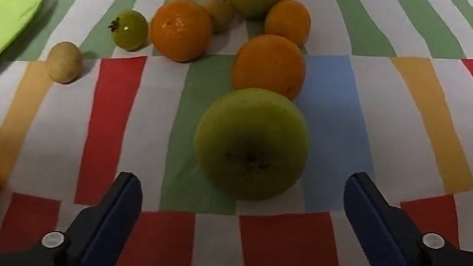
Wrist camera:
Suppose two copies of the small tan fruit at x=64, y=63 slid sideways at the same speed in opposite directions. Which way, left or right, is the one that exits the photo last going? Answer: Right.
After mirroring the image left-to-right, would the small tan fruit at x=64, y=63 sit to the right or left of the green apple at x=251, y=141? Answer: Right.
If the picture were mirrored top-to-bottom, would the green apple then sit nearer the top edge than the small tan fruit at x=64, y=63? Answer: Yes.
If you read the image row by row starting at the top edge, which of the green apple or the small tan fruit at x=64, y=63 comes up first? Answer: The small tan fruit.
